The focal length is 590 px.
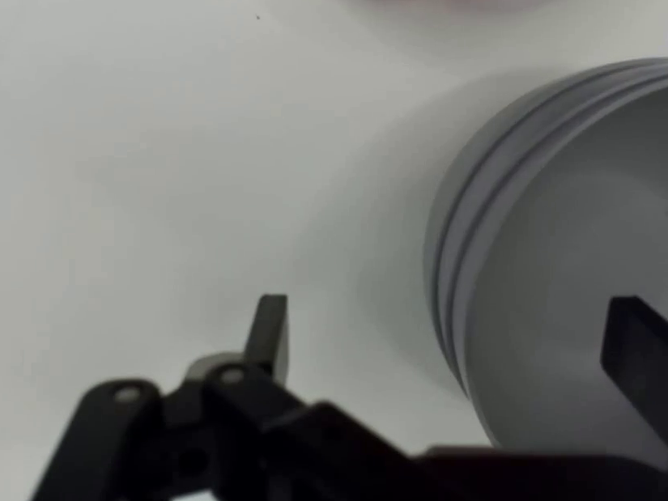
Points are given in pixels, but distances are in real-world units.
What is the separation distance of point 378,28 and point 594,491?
22.7cm

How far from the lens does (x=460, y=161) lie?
0.263 meters

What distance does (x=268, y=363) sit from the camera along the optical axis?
0.124 m

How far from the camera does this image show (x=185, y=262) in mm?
298

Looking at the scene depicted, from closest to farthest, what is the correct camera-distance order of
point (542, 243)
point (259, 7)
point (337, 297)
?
point (259, 7) < point (542, 243) < point (337, 297)

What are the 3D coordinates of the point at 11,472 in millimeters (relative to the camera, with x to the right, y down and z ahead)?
(-178, 123, 331)

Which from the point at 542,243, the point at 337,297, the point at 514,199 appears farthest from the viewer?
the point at 337,297

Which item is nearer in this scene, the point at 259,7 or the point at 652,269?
the point at 259,7

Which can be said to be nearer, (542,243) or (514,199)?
(514,199)

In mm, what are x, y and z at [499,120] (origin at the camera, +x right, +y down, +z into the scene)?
(74, -59, 265)

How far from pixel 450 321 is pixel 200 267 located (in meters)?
0.137

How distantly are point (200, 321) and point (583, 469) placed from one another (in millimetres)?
244

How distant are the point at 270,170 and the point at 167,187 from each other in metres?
0.050

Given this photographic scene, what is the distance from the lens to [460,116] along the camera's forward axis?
28.6 centimetres

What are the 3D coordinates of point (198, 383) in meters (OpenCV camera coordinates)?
(-0.026, 0.025, 0.115)

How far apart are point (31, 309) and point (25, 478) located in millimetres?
105

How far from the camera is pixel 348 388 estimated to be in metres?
0.334

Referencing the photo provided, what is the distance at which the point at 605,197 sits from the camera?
0.282 metres

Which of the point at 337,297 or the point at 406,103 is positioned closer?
the point at 406,103

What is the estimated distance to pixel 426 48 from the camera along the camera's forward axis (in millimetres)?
273

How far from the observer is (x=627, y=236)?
0.947ft

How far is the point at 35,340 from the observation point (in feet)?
0.999
